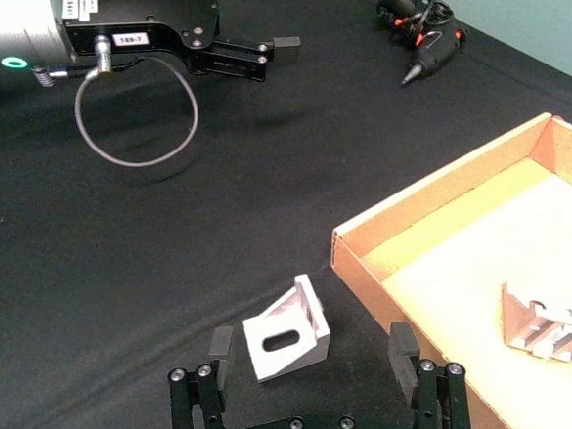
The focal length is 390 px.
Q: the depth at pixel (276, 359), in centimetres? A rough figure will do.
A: Approximately 21 centimetres.
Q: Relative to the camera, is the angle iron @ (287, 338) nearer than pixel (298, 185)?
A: Yes
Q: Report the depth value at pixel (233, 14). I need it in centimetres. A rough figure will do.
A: 50 centimetres or so.
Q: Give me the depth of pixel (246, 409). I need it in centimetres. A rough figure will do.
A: Around 20 centimetres.
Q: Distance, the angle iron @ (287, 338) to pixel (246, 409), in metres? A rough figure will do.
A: Roughly 0.04 metres.
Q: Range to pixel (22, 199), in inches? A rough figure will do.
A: 12 inches, roughly.
